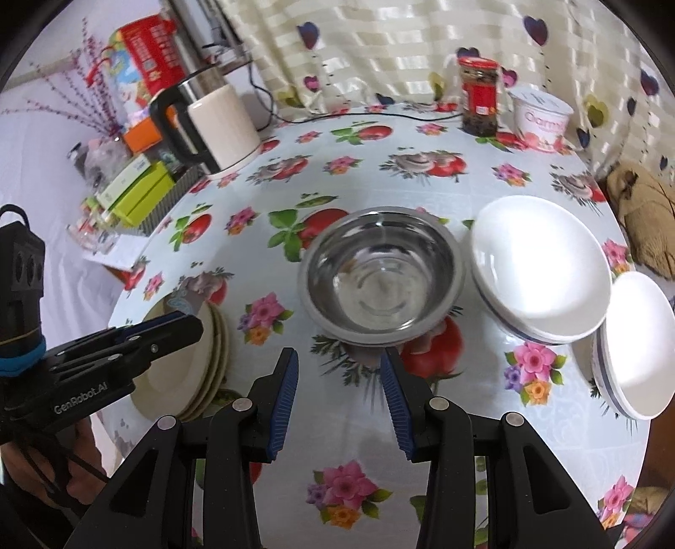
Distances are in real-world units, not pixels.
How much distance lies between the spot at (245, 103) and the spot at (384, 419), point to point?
~736 millimetres
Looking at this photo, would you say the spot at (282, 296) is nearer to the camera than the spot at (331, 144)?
Yes
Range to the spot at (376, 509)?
~130 millimetres
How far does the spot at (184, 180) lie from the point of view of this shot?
~494 millimetres
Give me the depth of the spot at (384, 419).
~167 millimetres
